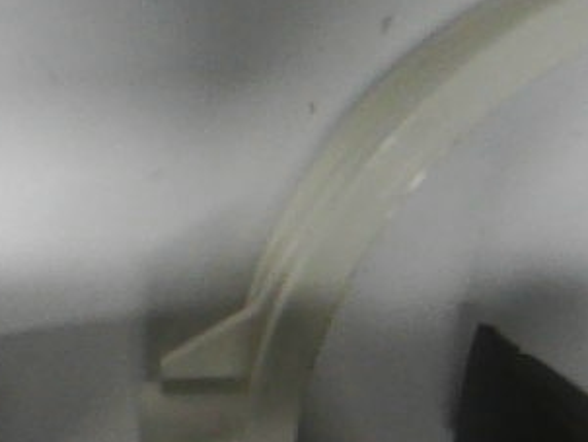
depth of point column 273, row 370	4 in
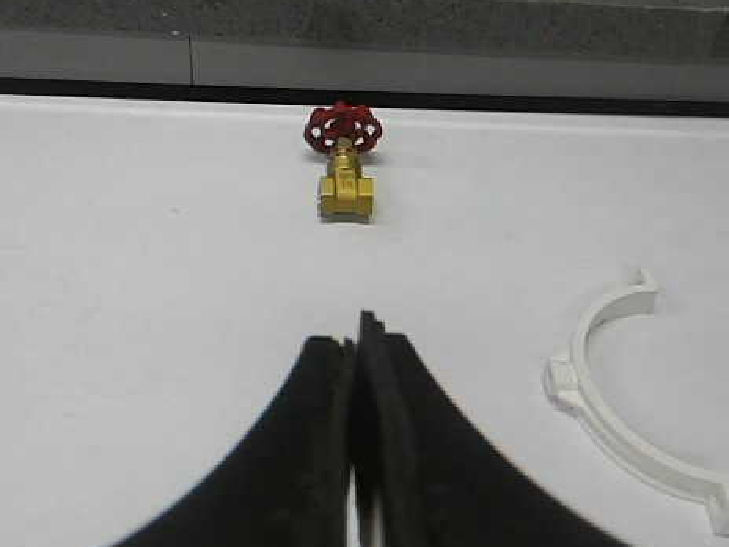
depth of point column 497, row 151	22 in
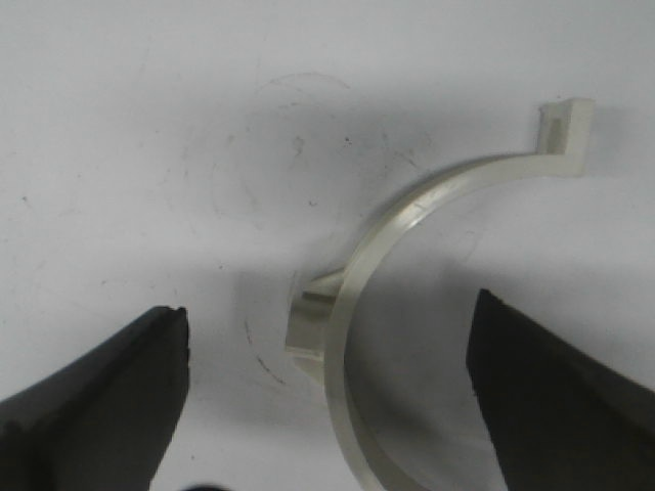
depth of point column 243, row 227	6 in
